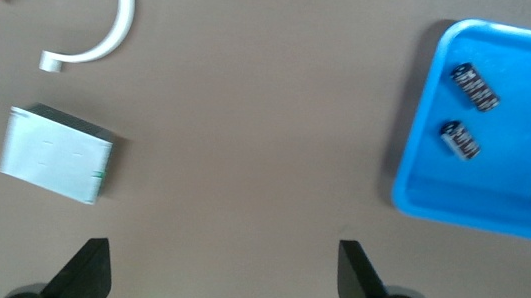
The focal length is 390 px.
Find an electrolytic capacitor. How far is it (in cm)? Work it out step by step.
Location: (468, 79)
Edges: (457, 66), (492, 108)
Span in pixels = √((492 - 457)² + (108 - 66)²) = 55 px
True span ≈ 6.8 cm
Distance = focal length · true span / span in pixels = 390 · 6.8 / 55 = 48.2 cm
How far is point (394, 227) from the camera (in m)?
0.559
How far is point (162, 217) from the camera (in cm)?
56.8
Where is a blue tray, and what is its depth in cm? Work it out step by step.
Location: (486, 190)
Edges: (476, 226), (514, 28)
Span in pixels = √((514 - 476)² + (226 - 28)²) = 202 px
True span ≈ 26.1 cm
Distance = focal length · true span / span in pixels = 390 · 26.1 / 202 = 50.4 cm
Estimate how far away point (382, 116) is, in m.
0.519
